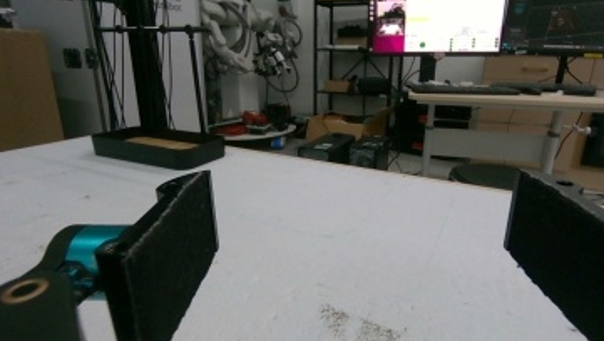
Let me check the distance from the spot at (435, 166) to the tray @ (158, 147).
That's roughly 2439 mm.
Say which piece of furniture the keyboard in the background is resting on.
The keyboard is on a desk, in front of the monitors.
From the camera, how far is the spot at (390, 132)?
2950 mm or so.
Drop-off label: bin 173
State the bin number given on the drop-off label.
Bin 173
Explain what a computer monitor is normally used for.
A computer monitor is used to display images, text and video from a computer.
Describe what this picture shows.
A gripper's two black jaws reach over a white tabletop with a shallow black tray on it, in a lab with robotic equipment, shelving and a desk with monitors behind.
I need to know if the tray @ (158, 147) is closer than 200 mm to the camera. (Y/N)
N
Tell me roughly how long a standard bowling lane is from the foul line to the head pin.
A standard bowling lane is about 18.3 metres (60 feet) from the foul line to the head pin.
